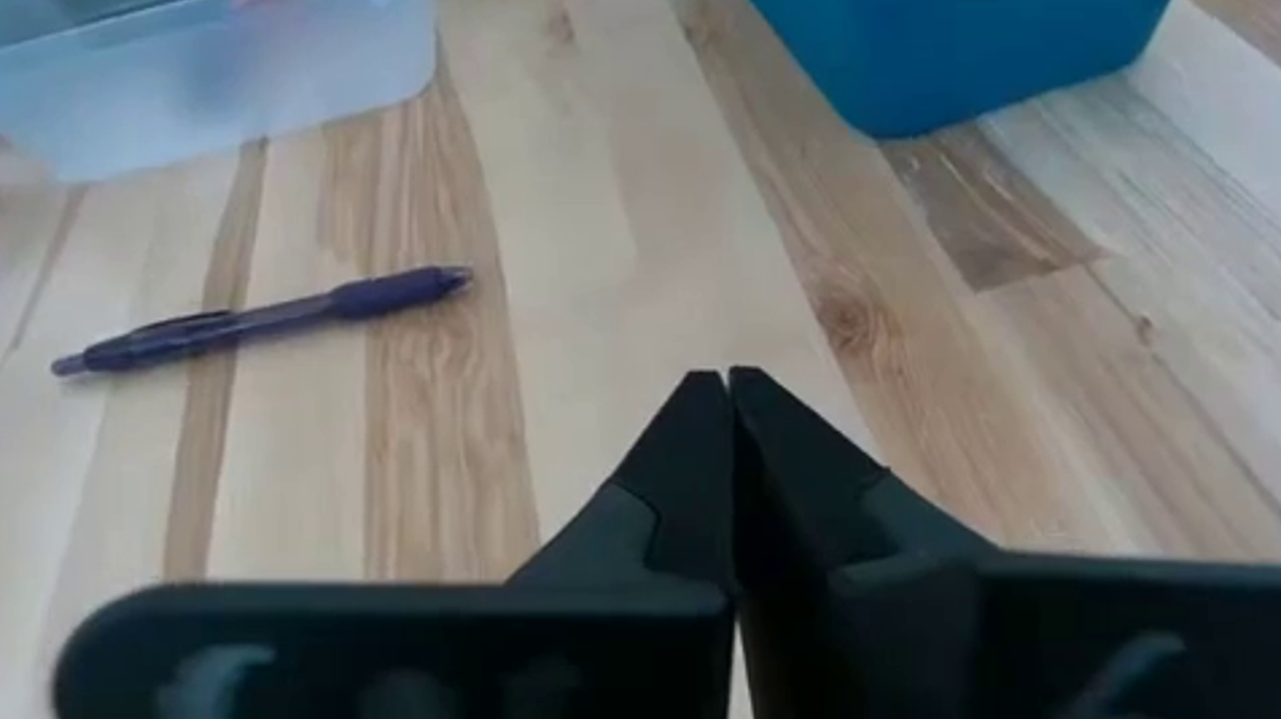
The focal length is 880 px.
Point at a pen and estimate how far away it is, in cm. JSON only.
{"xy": [189, 335], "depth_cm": 28.4}
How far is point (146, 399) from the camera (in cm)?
27.5
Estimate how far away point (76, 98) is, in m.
0.333
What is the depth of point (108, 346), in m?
0.284
